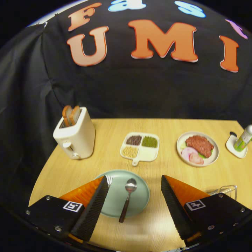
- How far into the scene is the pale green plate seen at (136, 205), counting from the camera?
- 26.4 centimeters.
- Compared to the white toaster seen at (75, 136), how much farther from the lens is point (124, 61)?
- 14.9 centimeters.
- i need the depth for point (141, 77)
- 57.3 centimeters.
